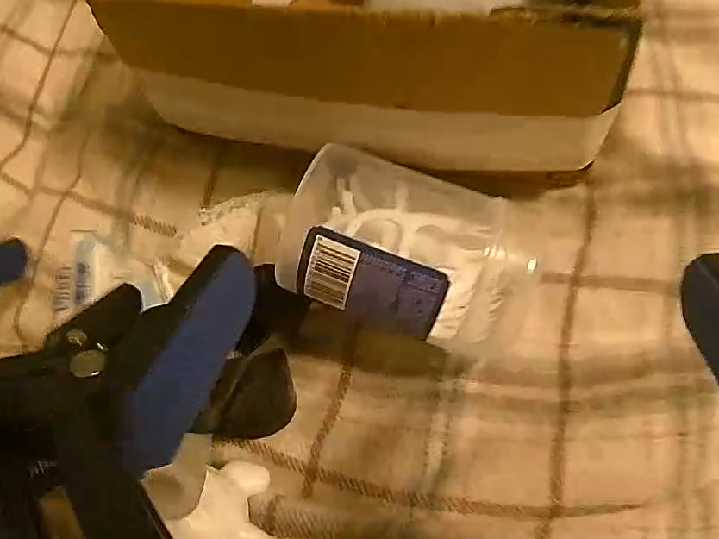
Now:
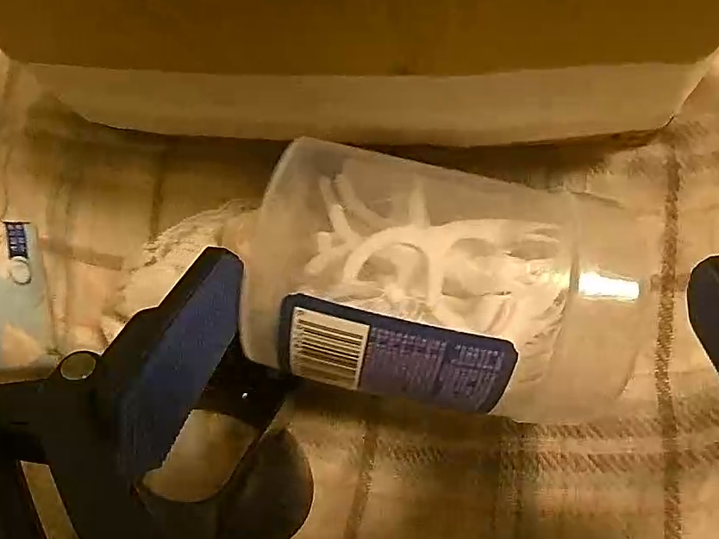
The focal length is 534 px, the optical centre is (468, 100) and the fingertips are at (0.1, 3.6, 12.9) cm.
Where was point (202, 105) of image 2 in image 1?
[256, 118]
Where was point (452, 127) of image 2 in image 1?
[429, 149]
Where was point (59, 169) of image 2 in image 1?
[130, 154]
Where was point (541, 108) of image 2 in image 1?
[490, 144]
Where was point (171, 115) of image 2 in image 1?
[231, 123]
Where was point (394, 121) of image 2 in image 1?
[390, 142]
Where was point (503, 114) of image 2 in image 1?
[464, 144]
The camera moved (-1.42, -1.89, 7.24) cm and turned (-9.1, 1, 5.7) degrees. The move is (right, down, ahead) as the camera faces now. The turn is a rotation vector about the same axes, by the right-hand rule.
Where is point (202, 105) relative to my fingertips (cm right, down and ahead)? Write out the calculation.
Match in image 1: (256, 118)
Lens distortion: large, but it has little effect on this depth
Corrected for the turn = (256, 118) rotated by (9.1, -1, -5.7) degrees = (243, 55)
Shift in y = 55 - 105 = -50 px
Pixels from centre = 55 - 100 = -45 px
Depth = (focal length · move down - pixels from centre · move ahead) / shift = (534 · (-1.89) - (-45) · 7.24) / (-50) = (-1009.26 - (-325.8)) / (-50) = -683.46 / (-50) = 13.7 cm
Right of the camera ≈ -7.5 cm
Down from the camera ≈ 0.1 cm
Offset = (right, down, depth) - fingertips = (-7.5, 0.1, 13.7) - (0.1, 3.6, 12.9) = (-7.6, -3.5, 0.8) cm
Would closing now pinch that exact spot? no
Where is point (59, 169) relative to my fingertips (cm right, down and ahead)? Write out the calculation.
Match in image 1: (130, 154)
Lens distortion: too large to triangulate
Depth by eye ≈ 17.2 cm
Right of the camera ≈ -17.0 cm
Down from the camera ≈ 2.9 cm
Offset = (right, down, depth) - fingertips = (-17.0, 2.9, 17.2) - (0.1, 3.6, 12.9) = (-17.1, -0.7, 4.3) cm
Would closing now pinch that exact spot? no
